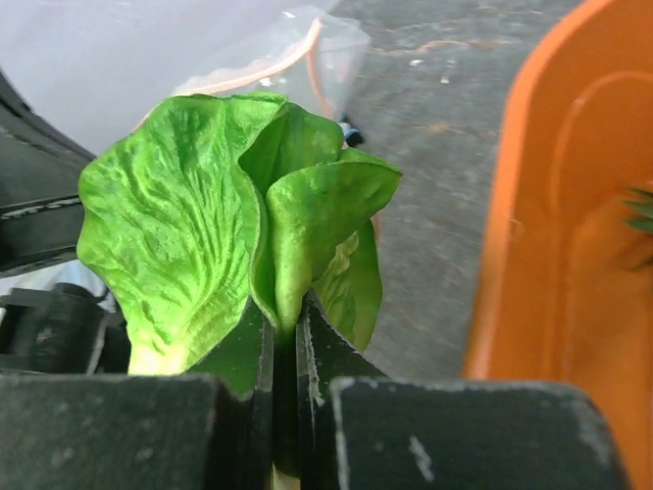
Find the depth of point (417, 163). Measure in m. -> 0.406 m
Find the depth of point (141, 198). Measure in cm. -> 14.3 cm
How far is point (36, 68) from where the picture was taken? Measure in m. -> 0.504 m
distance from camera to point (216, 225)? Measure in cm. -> 13.2 cm
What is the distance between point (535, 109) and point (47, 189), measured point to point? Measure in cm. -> 20.3 cm
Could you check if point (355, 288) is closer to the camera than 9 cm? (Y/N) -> N
